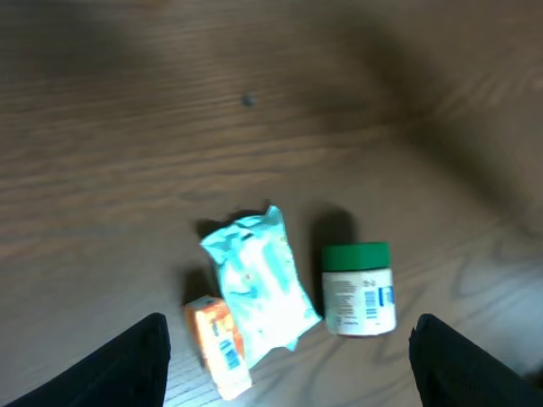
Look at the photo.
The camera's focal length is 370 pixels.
[INFO] required lateral move for the jar: right
[INFO] the green lid side relative to gripper (left/right): right
[INFO] the pale green crinkly plastic pouch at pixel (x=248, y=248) L/R of the gripper: left
[INFO] gripper advance to level with the pale green crinkly plastic pouch: 8.2 inches
